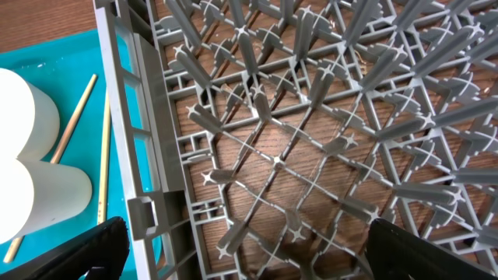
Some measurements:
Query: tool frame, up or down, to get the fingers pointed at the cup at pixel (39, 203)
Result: It's down in the gripper's frame.
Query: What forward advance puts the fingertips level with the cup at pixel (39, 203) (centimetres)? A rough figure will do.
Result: The cup at pixel (39, 203): 10 cm.
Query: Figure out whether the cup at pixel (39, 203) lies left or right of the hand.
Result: I'm going with left.
